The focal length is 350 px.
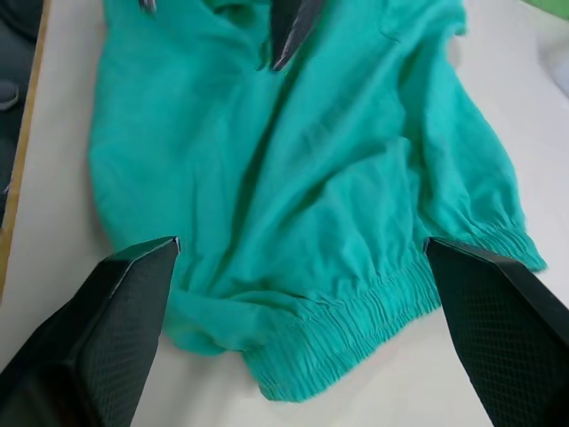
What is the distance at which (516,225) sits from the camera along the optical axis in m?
0.194

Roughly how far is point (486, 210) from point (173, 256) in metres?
0.185

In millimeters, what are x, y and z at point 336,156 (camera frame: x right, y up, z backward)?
(28, 30, -187)

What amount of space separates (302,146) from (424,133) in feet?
0.299

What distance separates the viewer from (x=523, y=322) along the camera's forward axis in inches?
2.44

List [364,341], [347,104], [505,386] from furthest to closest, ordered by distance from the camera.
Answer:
[347,104] → [364,341] → [505,386]

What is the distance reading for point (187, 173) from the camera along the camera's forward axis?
0.519ft

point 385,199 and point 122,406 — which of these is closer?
point 122,406

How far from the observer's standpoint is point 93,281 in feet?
0.226

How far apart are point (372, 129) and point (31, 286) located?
0.606 ft

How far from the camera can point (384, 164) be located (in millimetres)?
196

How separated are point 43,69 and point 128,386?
16.7cm

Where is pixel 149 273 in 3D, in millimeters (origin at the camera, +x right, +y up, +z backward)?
(-31, -15, -81)

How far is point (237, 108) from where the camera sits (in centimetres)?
17.4

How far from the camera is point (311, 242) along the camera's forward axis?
0.158 metres

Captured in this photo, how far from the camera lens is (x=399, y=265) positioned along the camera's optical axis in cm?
17.2

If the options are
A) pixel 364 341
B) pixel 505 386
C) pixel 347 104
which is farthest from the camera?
pixel 347 104

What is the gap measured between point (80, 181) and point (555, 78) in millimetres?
492

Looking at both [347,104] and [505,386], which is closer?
[505,386]

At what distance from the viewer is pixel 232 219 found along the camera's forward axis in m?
0.156

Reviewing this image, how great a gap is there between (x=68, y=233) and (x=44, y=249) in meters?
0.010

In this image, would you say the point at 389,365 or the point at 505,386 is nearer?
the point at 505,386

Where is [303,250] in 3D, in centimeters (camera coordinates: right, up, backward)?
(0.8, -1.7, -15.6)
